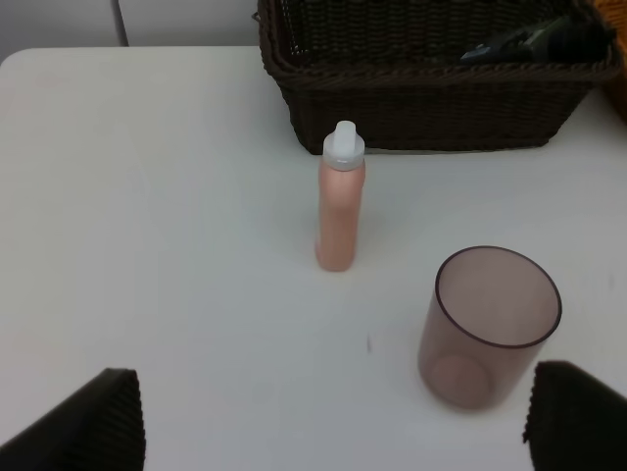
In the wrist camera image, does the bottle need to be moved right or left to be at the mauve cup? right
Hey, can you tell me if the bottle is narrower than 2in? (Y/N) Y.
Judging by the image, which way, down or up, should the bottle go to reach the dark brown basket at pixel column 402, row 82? up
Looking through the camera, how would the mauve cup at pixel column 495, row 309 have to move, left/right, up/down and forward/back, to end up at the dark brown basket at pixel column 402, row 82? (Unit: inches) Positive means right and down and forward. -2.0, -6.7, +3.1
